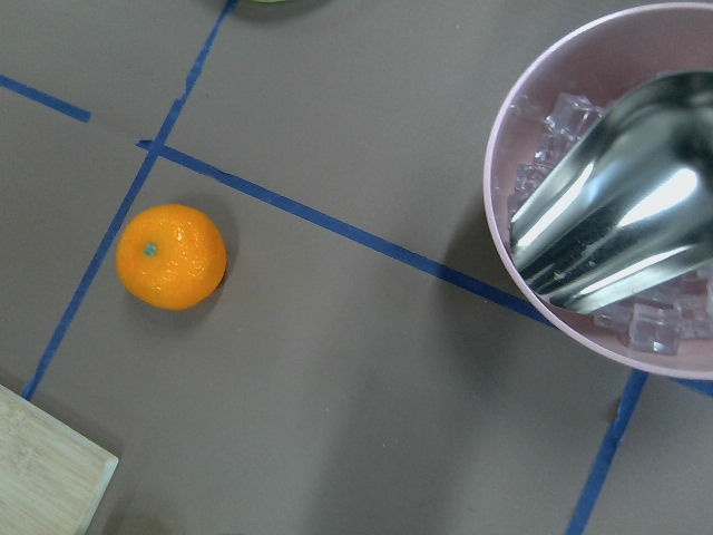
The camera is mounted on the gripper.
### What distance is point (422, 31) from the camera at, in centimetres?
I'd estimate 40.9 cm.

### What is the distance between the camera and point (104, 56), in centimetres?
45.6 cm.

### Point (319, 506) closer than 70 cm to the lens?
yes

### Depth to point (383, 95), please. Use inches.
16.0 in from the camera.

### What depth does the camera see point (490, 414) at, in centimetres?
I'd estimate 35.6 cm.

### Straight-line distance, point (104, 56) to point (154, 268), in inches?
It comes to 9.1 in.

